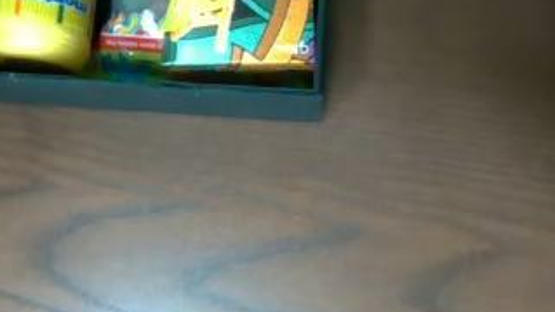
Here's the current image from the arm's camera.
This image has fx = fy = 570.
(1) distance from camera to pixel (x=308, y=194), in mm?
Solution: Approx. 343 mm
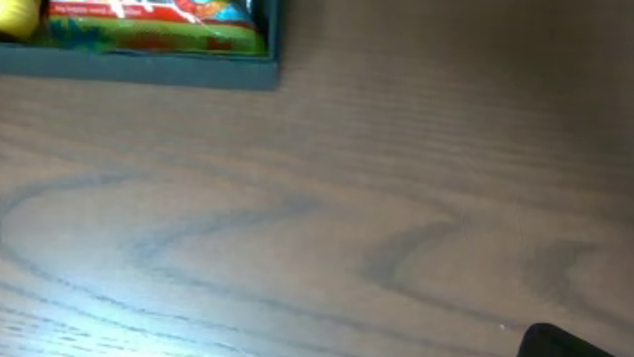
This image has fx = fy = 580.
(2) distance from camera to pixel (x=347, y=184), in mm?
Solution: Approx. 347 mm
